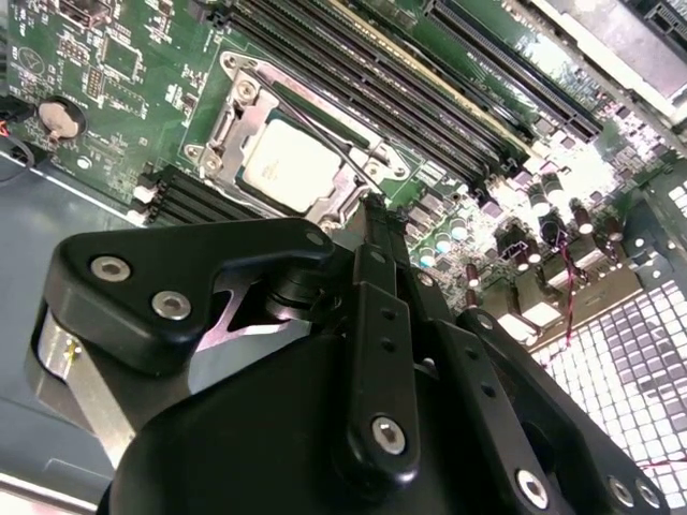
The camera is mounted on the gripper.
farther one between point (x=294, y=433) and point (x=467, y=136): point (x=467, y=136)
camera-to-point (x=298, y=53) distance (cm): 18
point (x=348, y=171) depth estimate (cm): 21
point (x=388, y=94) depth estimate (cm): 19
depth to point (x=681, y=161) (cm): 19
